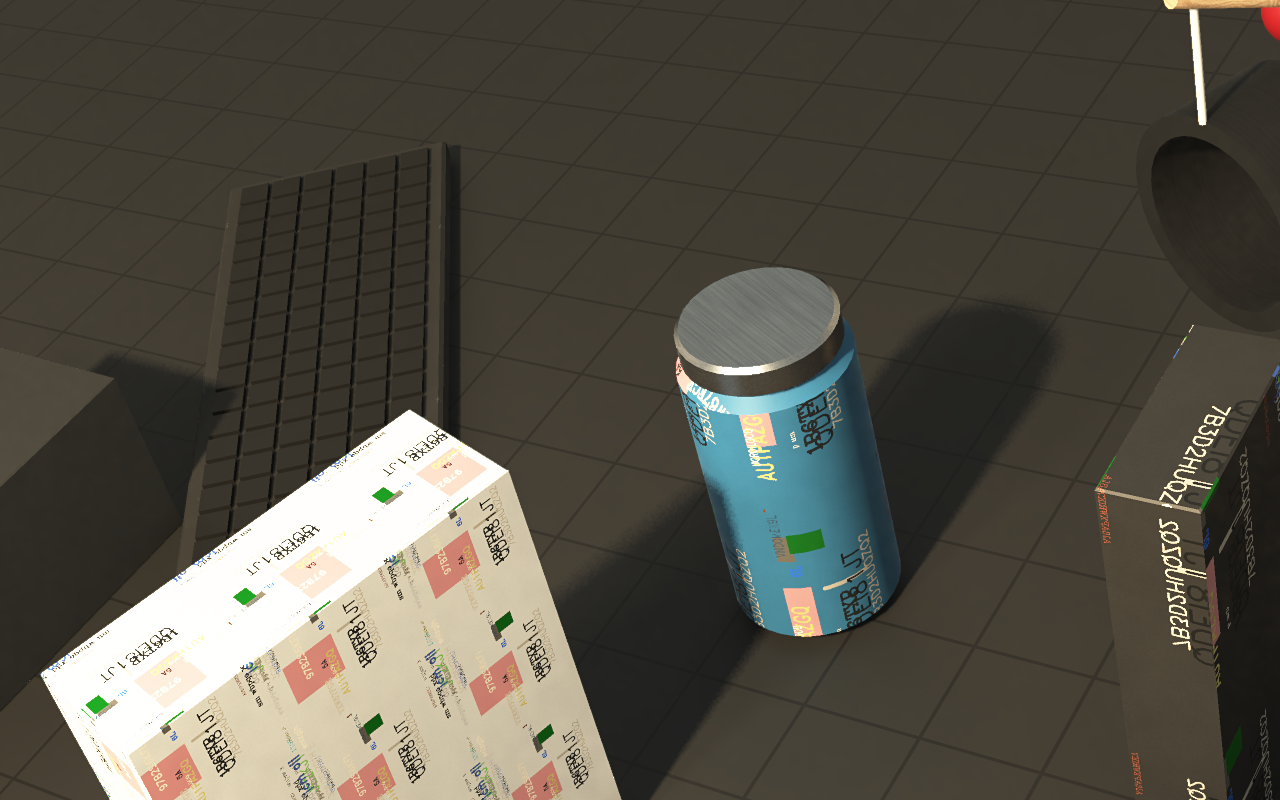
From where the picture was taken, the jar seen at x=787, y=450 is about 0.916 meters away.
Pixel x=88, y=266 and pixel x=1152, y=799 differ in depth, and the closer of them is pixel x=1152, y=799.
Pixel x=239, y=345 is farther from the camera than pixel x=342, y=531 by 0.416 meters.
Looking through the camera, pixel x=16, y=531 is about 1.054 meters away.
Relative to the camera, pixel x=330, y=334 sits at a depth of 1.210 meters.
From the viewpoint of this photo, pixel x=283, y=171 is 1.378 meters away.
